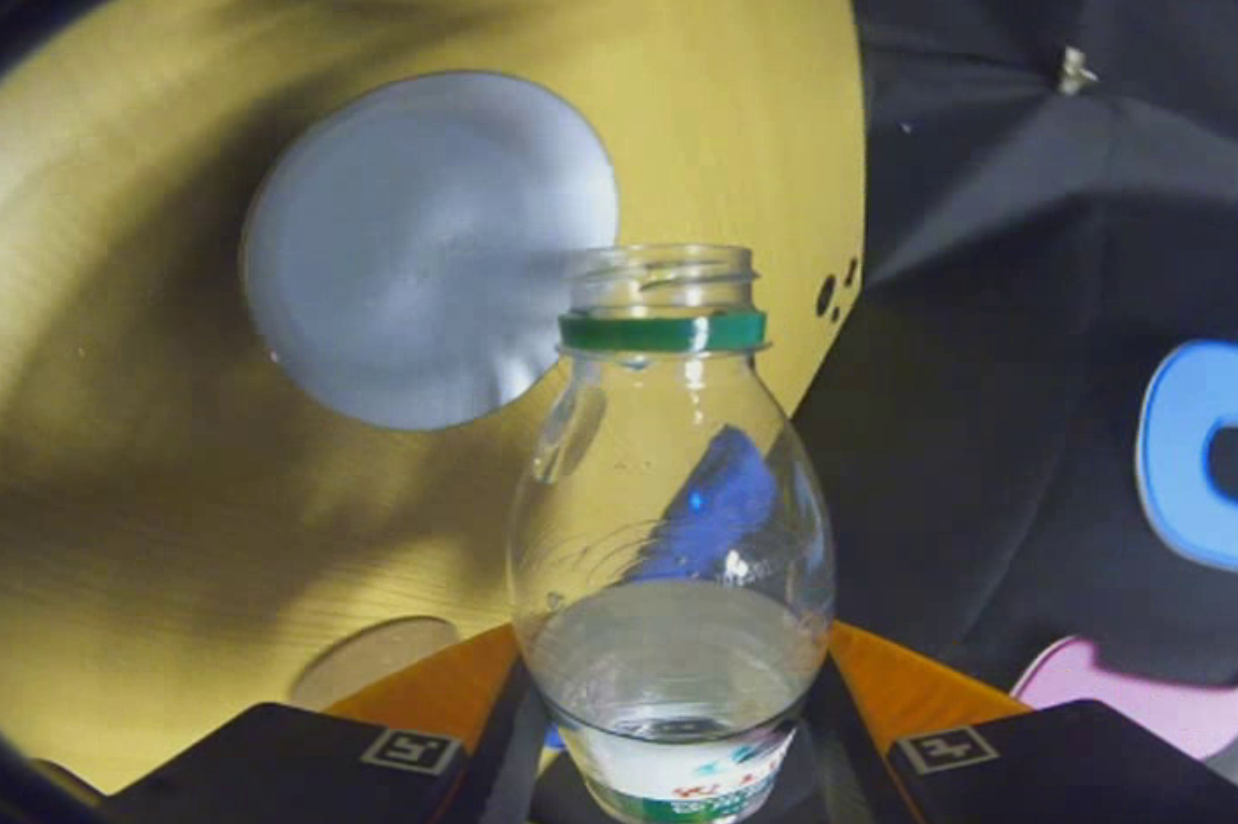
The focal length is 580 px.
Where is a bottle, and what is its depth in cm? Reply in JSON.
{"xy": [666, 530], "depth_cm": 9.4}
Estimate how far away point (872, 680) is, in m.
0.106
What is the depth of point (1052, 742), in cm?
6.9
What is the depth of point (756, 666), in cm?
10.0
